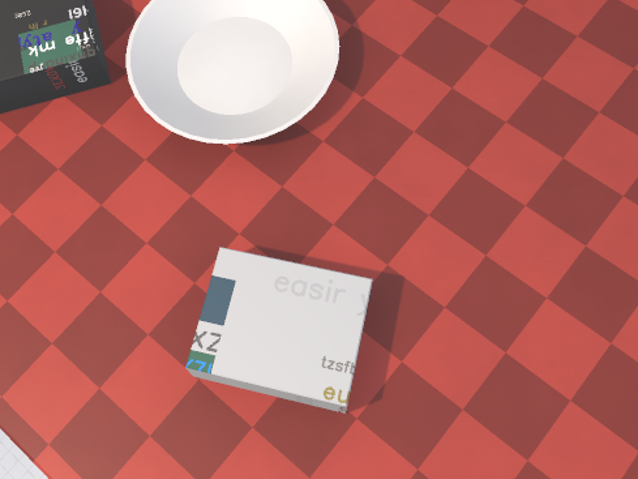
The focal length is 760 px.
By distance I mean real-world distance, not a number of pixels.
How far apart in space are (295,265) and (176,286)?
0.260 feet

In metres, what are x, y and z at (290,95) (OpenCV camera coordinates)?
(-0.019, -0.095, 0.500)

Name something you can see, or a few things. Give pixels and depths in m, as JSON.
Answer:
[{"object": "box", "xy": [17, 41], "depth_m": 0.486}, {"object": "plate", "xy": [232, 54], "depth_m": 0.519}]

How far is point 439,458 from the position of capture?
0.428 m

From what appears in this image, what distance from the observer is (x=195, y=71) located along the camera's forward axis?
514mm

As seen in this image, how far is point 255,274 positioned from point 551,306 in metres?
0.174

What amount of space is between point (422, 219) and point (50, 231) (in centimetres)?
23.7

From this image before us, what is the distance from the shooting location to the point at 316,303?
16.97 inches

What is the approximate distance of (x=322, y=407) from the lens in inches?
17.16

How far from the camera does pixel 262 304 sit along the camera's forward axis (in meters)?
0.431

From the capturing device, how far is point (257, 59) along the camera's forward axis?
51.7 cm

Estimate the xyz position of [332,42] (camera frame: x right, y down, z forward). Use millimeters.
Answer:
(8, -130, 500)

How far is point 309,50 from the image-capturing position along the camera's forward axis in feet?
1.674

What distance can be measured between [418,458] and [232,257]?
5.98 inches

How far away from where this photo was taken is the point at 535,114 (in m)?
0.503
